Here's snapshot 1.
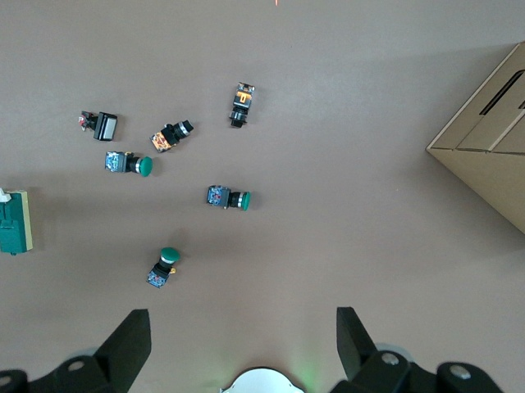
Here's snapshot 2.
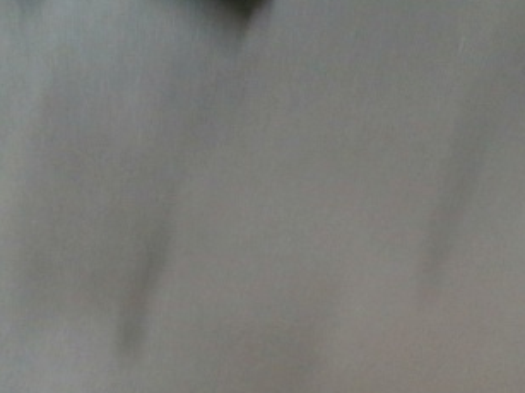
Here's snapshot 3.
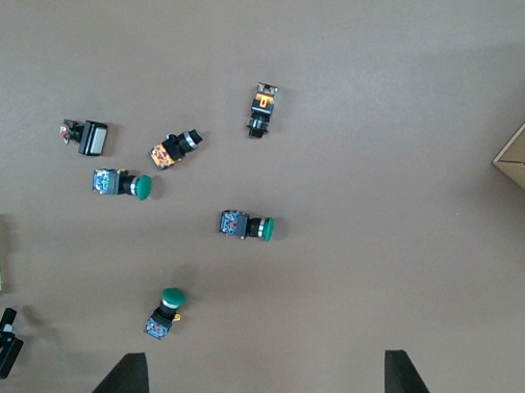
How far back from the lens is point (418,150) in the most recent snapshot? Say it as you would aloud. Sixty centimetres
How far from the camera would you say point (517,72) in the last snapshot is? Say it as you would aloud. Fifty-seven centimetres
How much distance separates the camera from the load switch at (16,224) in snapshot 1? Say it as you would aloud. Sixty centimetres
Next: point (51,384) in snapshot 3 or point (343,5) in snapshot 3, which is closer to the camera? Point (343,5) in snapshot 3
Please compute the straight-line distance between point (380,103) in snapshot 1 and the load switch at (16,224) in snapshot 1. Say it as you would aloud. Seventy-three centimetres
